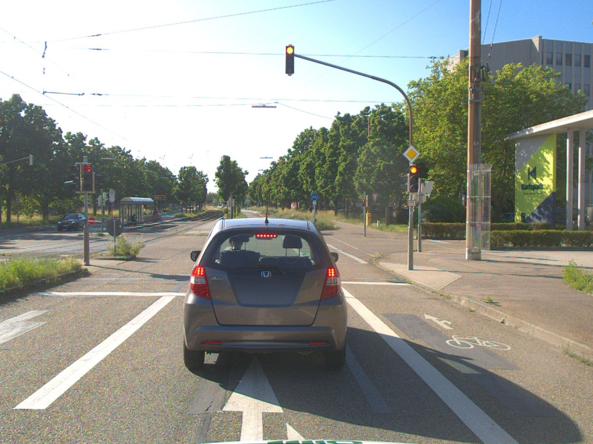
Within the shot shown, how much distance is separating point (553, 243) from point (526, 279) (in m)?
19.1

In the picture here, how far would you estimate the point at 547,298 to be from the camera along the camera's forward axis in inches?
454

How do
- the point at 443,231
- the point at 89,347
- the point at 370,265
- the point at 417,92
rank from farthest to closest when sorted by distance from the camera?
1. the point at 417,92
2. the point at 443,231
3. the point at 370,265
4. the point at 89,347

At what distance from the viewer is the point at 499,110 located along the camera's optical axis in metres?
53.5

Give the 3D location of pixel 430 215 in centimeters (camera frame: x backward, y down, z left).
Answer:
(-4994, -55, -1113)

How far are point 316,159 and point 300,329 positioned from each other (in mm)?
73732

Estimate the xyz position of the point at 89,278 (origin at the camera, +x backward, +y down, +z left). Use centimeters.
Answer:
(-1510, 138, 526)

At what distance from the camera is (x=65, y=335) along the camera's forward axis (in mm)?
7741

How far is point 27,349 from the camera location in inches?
269

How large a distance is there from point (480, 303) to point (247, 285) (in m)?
6.54

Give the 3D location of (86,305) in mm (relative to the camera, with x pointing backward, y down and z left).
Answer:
(-10395, 1395, 3679)

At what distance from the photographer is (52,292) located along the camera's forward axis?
12.2 m

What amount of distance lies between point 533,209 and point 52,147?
59.4 metres

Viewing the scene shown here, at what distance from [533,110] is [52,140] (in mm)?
49910

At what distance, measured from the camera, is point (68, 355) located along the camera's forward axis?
6601mm

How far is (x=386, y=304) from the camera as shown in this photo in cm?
1125

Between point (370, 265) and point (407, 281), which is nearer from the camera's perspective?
point (407, 281)

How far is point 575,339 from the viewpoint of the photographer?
7.62m

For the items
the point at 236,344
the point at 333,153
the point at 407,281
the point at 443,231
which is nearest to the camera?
the point at 236,344

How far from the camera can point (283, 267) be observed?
7205mm

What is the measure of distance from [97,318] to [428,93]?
54155 millimetres

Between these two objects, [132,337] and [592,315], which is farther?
[592,315]

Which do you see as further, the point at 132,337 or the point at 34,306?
the point at 34,306
